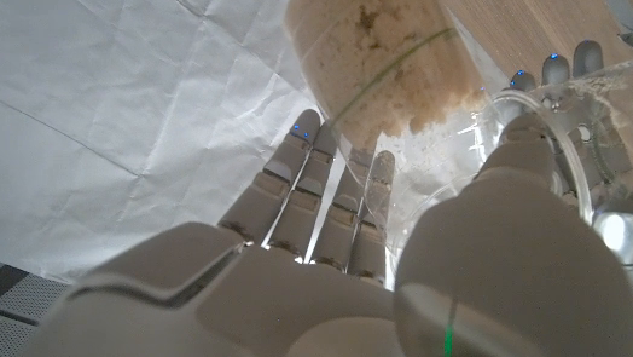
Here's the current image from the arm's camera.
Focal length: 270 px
- Does the gap between the lens and the surface at (518, 10) exceed 500 millimeters? Reply YES or NO.
- NO
- Tell me the distance from the viewpoint to the surface at (389, 44). (in millimetres)
- 97 millimeters
- What depth does the camera see the surface at (458, 116) at, in millimetres?
- 97 millimeters
- Guess how far the surface at (57, 12) is from the lens. (in millimetres)
- 476 millimeters
- Depth comparison between the surface at (180, 78) and the surface at (80, 217): which is farther?
- the surface at (80, 217)
- Give me the depth of the surface at (138, 128). (in millimetres)
- 537 millimeters
- Give the 3D distance separating the surface at (180, 78) and the surface at (57, 12). (in millimetres)
- 181 millimeters
